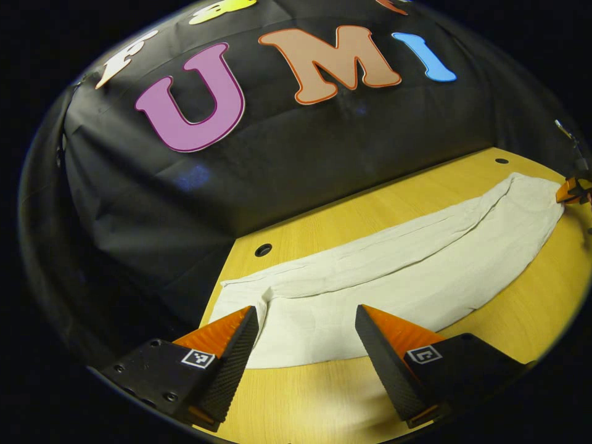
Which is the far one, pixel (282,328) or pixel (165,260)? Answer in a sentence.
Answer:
Comparing how far pixel (282,328) and pixel (165,260) are from the camera, the farther is pixel (165,260).
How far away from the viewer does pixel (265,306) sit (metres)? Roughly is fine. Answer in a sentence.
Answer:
The camera is separated from pixel (265,306) by 0.33 meters.
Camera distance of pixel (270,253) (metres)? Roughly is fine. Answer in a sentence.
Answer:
From the viewpoint of this photo, pixel (270,253) is 0.50 meters away.
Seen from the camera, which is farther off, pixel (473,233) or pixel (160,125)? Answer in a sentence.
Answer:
Depth comparison of pixel (473,233) and pixel (160,125): the farther is pixel (160,125).
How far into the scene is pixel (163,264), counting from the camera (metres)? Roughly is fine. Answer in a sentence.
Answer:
Pixel (163,264) has a depth from the camera of 0.56 meters.
